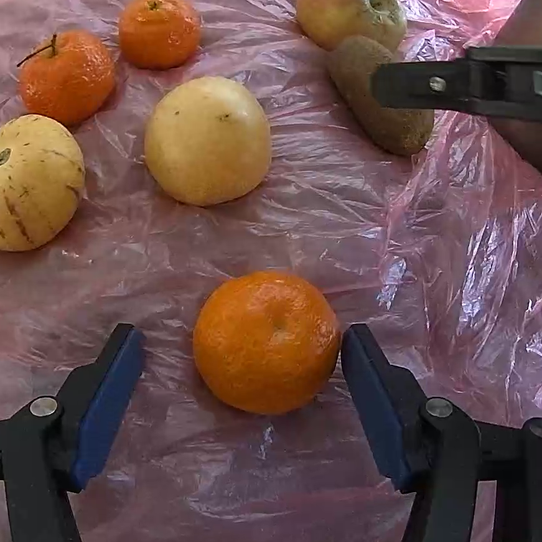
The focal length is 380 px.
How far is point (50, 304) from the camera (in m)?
0.118
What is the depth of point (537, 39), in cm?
17.8
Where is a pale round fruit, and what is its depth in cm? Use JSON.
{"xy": [206, 144], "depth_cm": 13.3}
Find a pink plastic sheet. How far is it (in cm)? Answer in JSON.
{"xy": [476, 268], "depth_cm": 14.2}
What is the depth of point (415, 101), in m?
0.121
